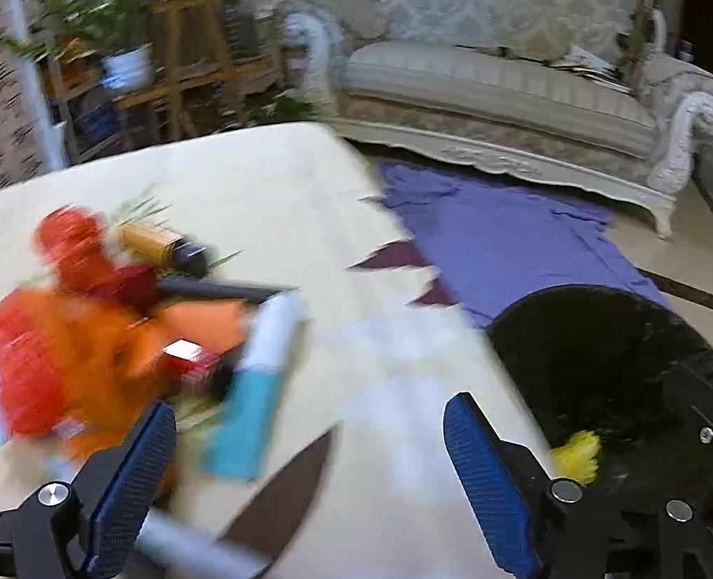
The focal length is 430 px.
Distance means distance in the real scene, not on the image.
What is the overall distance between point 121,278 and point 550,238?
1.420m

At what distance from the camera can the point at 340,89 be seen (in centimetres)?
161.9

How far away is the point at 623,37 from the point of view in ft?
4.929

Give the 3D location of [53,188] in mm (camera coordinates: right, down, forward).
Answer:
(-302, -105, 350)

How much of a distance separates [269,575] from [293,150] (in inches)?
13.68

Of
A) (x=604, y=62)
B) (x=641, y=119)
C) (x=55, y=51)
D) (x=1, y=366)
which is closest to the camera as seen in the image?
(x=1, y=366)

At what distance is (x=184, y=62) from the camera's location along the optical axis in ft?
3.916

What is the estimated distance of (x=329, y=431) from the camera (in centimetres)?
17.5

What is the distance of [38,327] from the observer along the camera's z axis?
0.419 ft

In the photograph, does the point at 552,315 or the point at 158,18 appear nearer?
the point at 552,315

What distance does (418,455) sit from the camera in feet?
0.548

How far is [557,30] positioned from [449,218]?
3.984 feet

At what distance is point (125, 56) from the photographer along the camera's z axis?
3.422 ft

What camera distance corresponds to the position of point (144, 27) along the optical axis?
1117 millimetres

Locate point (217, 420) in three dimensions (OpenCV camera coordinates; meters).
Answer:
(-0.060, 0.057, 0.176)

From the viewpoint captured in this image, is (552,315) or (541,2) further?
(541,2)

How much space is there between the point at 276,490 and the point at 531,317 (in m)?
0.268

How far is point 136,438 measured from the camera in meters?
0.086

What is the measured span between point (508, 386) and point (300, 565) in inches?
4.84

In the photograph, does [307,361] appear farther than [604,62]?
No

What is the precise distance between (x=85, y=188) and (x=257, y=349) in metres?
0.289

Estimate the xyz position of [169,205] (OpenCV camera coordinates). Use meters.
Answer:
(-0.146, -0.067, 0.312)

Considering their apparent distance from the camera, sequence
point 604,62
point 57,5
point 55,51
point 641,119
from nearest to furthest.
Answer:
point 57,5 < point 55,51 < point 641,119 < point 604,62
